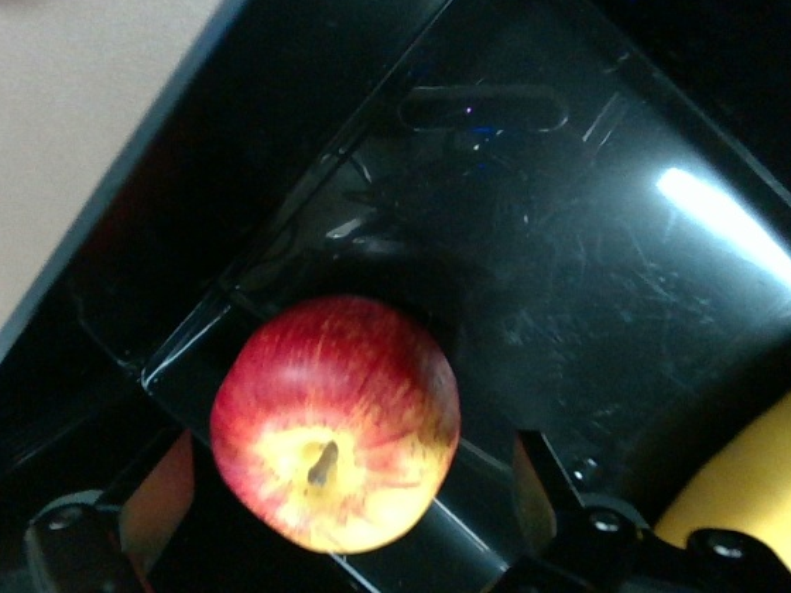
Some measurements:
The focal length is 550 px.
* **red-and-yellow apple (x, y):** 335,421
